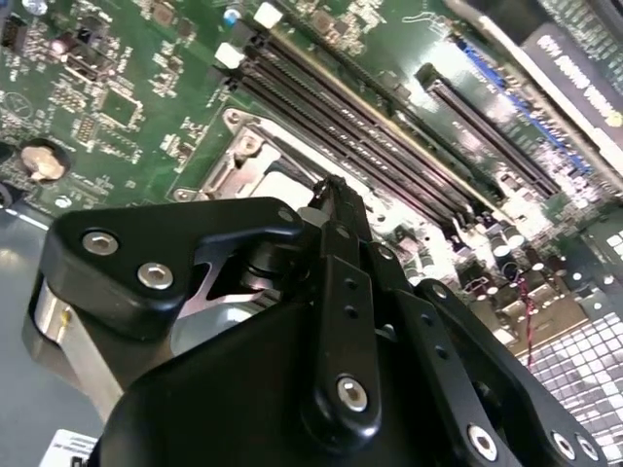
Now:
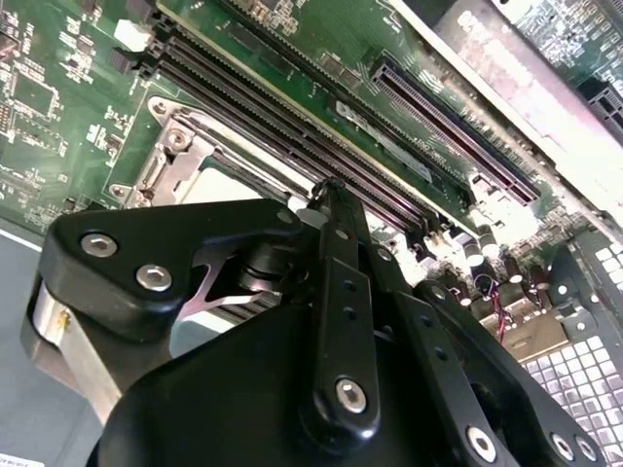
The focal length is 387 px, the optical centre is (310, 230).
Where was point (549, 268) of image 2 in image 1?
[563, 257]
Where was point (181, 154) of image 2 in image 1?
[250, 159]
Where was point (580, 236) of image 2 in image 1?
[592, 227]
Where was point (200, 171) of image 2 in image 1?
[264, 175]
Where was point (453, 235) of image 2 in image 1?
[487, 227]
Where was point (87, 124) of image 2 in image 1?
[163, 133]
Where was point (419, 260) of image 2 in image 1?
[456, 250]
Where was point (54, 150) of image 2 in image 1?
[127, 158]
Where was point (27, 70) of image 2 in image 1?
[118, 86]
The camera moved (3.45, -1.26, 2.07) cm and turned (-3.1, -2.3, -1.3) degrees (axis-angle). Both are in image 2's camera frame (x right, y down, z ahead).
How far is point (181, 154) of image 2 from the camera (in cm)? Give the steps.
Match in image 1: (250, 159)
Lens distortion: small
With the camera's turn undone = (250, 159) rotated by (3.1, 2.3, 1.3) degrees = (267, 136)
Shift in x = 267 − 181 = 86 px
Pixels from centre = 267 − 310 = -43 px
Depth = (focal length × move right − pixels from centre × move ahead) ÷ shift = (387 × 3.45 − (-43) × 2.07) ÷ 86 = (1335.15 − (-89.01)) ÷ 86 = 1424.16 ÷ 86 = 16.6 cm
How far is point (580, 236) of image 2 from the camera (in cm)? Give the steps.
Match in image 1: (592, 227)
Lens distortion: small
With the camera's turn undone = (592, 227) rotated by (3.1, 2.3, 1.3) degrees = (617, 212)
Shift in x = 617 − 580 = 37 px
Pixels from centre = 617 − 310 = 307 px
Depth = (focal length × move right − pixels from centre × move ahead) ÷ shift = (387 × 3.45 − 307 × 2.07) ÷ 37 = (1335.15 − 635.49) ÷ 37 = 699.66 ÷ 37 = 18.9 cm
